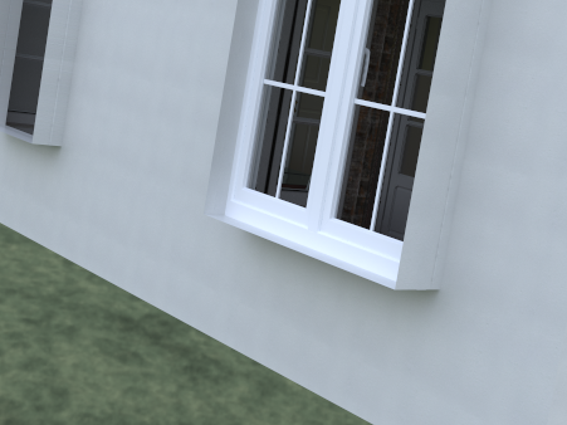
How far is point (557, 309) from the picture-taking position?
423 centimetres

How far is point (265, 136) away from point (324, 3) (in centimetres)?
91

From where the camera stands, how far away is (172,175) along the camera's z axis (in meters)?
6.54

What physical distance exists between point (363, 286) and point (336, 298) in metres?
0.21

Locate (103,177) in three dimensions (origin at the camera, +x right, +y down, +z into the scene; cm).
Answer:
(-112, -22, 721)

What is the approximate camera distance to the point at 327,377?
17.5 ft

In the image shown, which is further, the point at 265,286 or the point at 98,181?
the point at 98,181

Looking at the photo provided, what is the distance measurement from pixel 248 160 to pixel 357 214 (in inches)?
69.0

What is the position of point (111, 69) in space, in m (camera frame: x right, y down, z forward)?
(-1.08, -0.90, 7.20)

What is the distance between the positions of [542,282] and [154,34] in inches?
132

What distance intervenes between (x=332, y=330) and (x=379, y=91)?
237 cm

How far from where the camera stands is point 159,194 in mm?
6659

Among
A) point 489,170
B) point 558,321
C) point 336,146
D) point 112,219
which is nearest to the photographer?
point 558,321

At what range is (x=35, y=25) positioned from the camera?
951 centimetres

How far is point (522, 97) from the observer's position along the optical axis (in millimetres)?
4420

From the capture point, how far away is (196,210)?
20.8 feet

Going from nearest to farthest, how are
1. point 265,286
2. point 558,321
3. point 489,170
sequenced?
point 558,321
point 489,170
point 265,286

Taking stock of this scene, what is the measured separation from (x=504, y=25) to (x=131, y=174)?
307cm

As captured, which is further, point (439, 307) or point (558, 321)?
point (439, 307)

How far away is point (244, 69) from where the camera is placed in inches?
226

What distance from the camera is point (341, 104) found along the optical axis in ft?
16.9

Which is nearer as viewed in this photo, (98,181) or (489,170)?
(489,170)

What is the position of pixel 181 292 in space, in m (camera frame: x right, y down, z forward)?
(-0.57, 0.45, 6.41)
